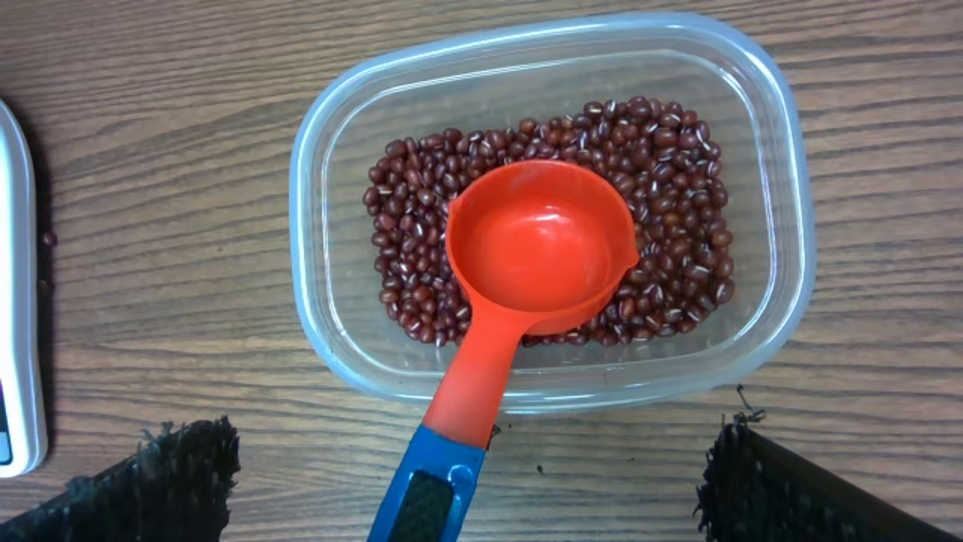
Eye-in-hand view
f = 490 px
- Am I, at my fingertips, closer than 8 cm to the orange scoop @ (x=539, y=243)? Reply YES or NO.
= NO
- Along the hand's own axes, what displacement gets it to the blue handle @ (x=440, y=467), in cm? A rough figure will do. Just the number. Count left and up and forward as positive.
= (1, -3, 3)
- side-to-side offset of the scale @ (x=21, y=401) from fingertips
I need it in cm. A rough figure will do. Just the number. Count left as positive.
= 23
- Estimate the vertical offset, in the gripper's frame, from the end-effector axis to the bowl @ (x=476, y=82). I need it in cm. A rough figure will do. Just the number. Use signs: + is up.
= 6
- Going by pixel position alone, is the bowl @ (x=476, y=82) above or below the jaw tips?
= above
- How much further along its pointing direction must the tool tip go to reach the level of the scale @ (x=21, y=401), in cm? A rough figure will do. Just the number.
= 12
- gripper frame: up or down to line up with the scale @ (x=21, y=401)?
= down
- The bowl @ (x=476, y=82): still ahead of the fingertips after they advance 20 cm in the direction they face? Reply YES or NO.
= NO
